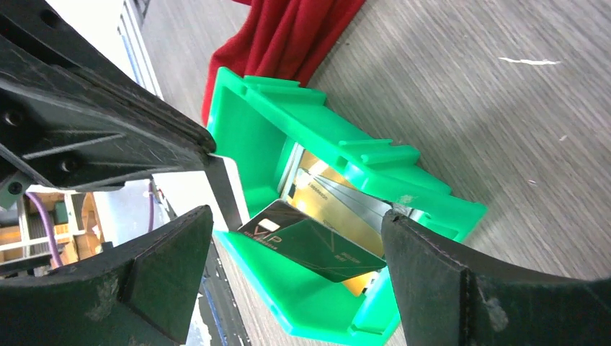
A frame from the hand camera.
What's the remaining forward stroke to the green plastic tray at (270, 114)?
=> Estimated 2.5 inches.
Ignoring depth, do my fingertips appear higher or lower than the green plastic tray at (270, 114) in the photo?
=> In the photo, the fingertips appear lower than the green plastic tray at (270, 114).
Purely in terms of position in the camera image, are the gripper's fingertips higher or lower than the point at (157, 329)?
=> In the camera image, the gripper's fingertips appear higher than the point at (157, 329).
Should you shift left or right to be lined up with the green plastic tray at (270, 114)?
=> Confirmed: left.
